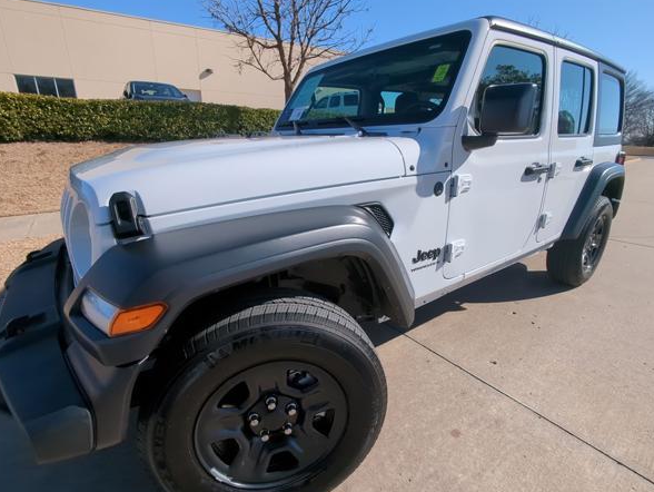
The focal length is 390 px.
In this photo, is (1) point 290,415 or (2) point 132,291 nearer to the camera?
(2) point 132,291

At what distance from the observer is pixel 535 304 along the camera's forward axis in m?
3.50

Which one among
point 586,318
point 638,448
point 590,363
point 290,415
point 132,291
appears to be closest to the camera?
point 132,291

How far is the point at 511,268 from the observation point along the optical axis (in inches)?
173

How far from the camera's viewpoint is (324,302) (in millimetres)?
1641

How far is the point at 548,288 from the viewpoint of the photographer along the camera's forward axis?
383 cm

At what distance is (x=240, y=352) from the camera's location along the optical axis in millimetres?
1361

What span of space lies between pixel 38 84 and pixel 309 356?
23380 millimetres

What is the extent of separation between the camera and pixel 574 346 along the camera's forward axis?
2834 mm

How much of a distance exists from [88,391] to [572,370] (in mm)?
2724

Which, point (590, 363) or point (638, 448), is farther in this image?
point (590, 363)

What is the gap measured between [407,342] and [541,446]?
3.61ft

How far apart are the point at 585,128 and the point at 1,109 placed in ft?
35.7

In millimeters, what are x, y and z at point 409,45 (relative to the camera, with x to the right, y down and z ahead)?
(502, -1214, 2403)

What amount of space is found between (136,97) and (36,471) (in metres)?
12.9

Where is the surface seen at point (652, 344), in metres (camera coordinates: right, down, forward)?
(2.36, 0.71, 2.86)

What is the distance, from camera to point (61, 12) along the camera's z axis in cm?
1870

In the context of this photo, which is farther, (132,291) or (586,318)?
(586,318)

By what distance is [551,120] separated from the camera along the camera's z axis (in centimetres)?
269

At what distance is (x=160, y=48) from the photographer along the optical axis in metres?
21.4

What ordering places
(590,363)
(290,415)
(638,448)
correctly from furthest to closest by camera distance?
(590,363) > (638,448) > (290,415)

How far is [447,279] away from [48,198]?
7.75 meters

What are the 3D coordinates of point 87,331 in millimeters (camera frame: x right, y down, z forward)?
(-760, 270, 1243)
